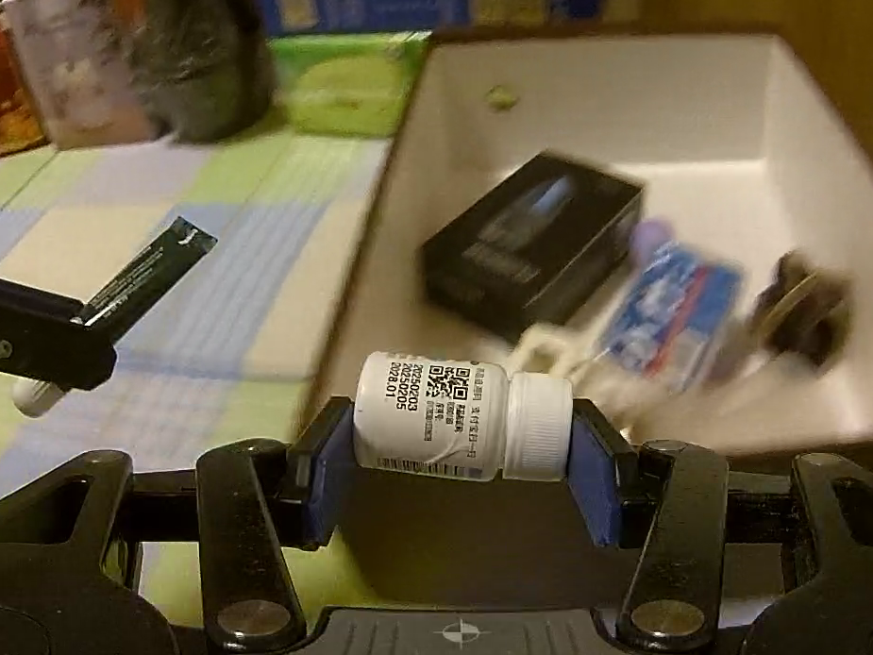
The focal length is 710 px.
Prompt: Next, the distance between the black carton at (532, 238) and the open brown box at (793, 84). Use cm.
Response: about 20.6cm

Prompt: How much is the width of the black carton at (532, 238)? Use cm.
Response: about 9.3cm

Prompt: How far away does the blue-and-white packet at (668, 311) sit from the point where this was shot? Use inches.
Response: about 13.6in

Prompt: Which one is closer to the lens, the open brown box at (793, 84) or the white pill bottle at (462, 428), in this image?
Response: the white pill bottle

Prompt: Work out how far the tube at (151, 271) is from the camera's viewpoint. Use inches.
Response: about 8.3in

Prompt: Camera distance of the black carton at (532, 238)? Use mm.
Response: about 400mm

